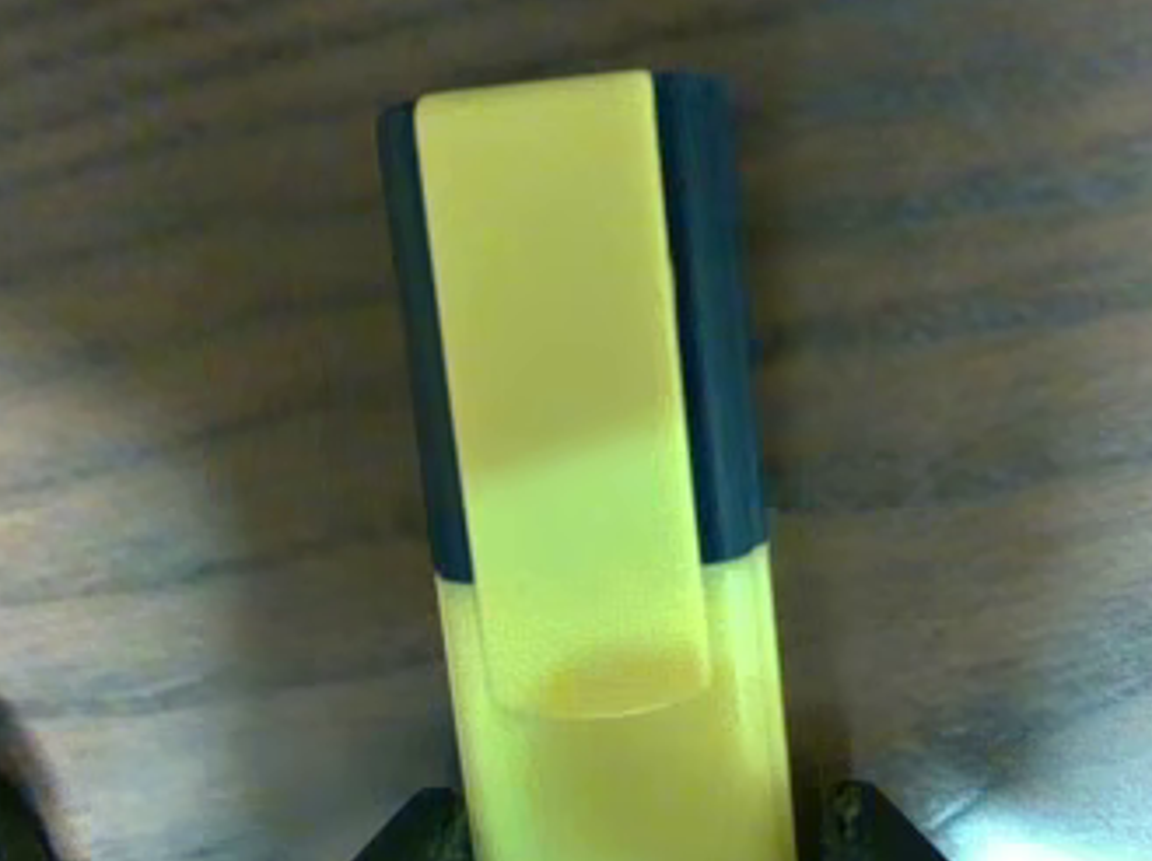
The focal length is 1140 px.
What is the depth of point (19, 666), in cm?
9.9
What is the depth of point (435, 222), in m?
0.07
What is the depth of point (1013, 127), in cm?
8.5
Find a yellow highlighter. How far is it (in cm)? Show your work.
Location: (561, 180)
Edges: (441, 610), (768, 577)
Size in the image = sqrt((768 - 441)**2 + (610 - 577)**2) = 329 px
Physical size ~ 2.3 cm
Distance = focal length * physical size / size in the image = 1140 * 2.3 / 329 = 8.0 cm
